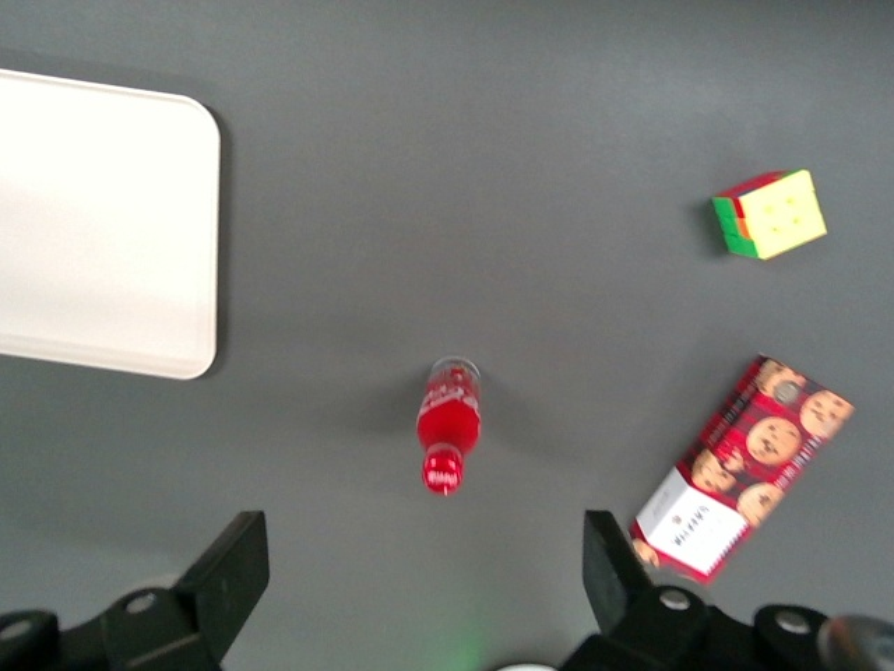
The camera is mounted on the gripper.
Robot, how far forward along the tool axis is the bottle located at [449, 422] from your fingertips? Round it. About 10 in along the axis.
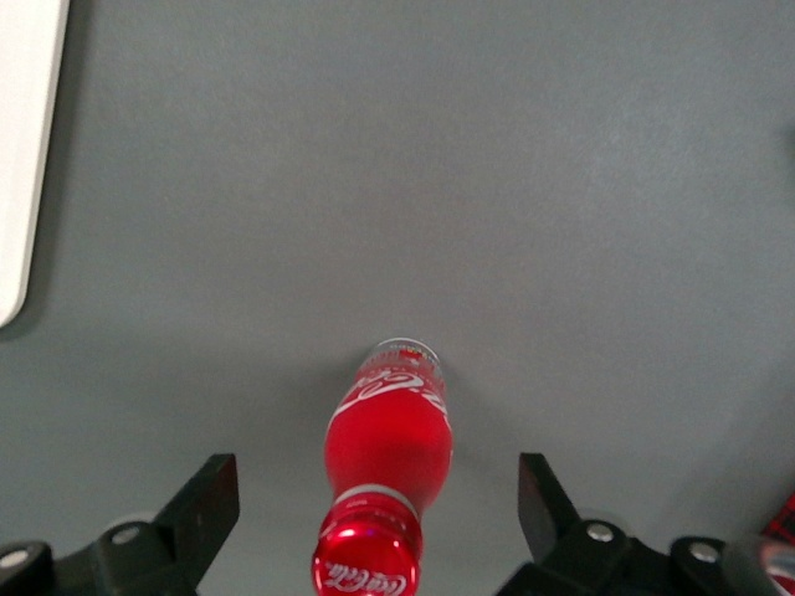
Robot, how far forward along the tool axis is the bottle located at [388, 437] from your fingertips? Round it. About 1 in along the axis.
